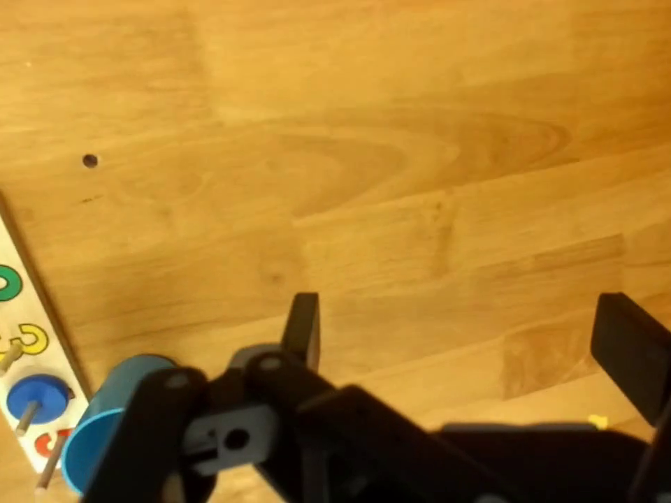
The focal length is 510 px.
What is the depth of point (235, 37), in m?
0.331
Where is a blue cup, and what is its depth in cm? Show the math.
Location: (89, 441)
Edges: (63, 477), (153, 355)
Size in pixels = sqrt((153 - 63)^2 + (477 - 355)^2) = 152 px
True size ≈ 10.1 cm
Depth = focal length * true size / size in pixels = 510 * 10.1 / 152 = 33.9 cm
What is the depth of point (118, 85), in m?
0.324
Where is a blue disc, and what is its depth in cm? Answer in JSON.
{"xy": [42, 388], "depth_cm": 36.0}
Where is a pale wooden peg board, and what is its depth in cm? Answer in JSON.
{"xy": [11, 315], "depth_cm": 34.7}
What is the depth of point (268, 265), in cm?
39.4
